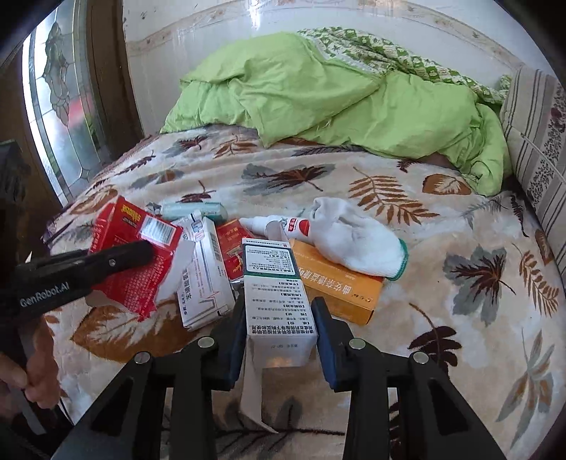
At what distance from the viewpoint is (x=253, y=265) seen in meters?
0.128

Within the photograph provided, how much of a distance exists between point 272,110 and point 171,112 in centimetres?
44.9

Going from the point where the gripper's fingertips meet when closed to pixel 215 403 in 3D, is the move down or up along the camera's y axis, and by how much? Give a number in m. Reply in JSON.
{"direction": "down", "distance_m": 0.084}

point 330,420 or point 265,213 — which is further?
point 265,213

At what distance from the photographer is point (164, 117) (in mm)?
912

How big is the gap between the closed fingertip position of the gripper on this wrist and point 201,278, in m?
0.091

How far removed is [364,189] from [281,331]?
1.002 ft

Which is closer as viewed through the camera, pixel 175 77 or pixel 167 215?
pixel 167 215

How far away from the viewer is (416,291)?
0.631 ft

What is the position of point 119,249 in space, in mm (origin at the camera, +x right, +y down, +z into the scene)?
(-112, 3, 122)

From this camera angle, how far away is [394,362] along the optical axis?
0.067 metres

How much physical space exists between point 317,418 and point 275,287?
0.348 ft

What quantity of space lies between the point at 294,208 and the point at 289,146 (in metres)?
0.239

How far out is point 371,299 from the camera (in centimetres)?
16.4

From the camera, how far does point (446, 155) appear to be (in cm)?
41.6

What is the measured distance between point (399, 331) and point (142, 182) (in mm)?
493

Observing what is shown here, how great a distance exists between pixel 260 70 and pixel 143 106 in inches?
33.12

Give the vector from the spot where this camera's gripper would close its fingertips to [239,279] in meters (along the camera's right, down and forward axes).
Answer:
(-0.039, -0.003, 0.073)

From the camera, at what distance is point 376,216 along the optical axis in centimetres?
27.8

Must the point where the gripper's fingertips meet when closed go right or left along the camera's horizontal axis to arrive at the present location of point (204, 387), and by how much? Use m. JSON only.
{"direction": "left", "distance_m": 0.025}

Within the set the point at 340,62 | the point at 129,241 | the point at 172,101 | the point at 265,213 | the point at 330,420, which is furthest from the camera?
the point at 172,101

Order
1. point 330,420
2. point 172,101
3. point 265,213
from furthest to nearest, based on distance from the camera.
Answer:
point 172,101
point 265,213
point 330,420

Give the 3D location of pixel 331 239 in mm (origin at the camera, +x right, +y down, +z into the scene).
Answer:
(44, -4, 179)

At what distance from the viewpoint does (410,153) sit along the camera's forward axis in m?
0.416

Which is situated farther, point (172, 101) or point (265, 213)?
point (172, 101)

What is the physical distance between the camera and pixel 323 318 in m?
0.098

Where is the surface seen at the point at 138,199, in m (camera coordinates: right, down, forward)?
(-0.251, -0.080, 0.324)
